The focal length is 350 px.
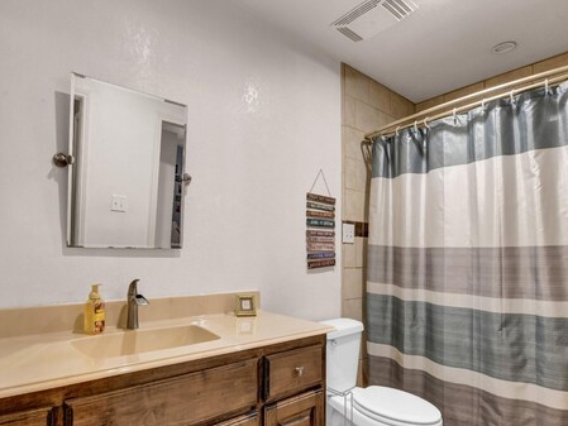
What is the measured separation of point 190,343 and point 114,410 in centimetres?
50

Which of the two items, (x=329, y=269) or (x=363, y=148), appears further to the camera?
(x=363, y=148)

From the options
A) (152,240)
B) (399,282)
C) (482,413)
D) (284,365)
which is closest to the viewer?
(284,365)

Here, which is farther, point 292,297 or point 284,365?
point 292,297

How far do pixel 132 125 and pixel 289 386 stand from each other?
1141 millimetres

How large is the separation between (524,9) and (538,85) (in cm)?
39

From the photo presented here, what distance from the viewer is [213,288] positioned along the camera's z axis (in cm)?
152

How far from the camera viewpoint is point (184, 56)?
1.54m

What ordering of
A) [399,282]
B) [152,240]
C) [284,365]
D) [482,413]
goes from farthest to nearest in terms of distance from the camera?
[399,282]
[482,413]
[152,240]
[284,365]

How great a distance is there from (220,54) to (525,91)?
1524 mm

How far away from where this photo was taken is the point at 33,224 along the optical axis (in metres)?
1.09

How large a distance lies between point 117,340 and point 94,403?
411 mm

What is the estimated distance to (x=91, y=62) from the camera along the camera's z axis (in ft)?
4.18

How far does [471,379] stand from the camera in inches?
74.3

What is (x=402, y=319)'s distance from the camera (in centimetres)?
215

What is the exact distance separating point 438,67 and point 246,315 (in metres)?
2.03

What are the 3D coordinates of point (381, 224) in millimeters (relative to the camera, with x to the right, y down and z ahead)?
(625, 88, 2341)

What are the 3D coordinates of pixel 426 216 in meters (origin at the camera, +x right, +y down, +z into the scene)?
(0.84, 0.04, 2.18)

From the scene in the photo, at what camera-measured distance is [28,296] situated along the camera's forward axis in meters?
1.05

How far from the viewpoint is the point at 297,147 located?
1.98 meters

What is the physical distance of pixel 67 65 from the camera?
48.0 inches

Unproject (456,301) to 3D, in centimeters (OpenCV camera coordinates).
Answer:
(95, 51, 199)

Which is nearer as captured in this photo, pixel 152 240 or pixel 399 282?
pixel 152 240
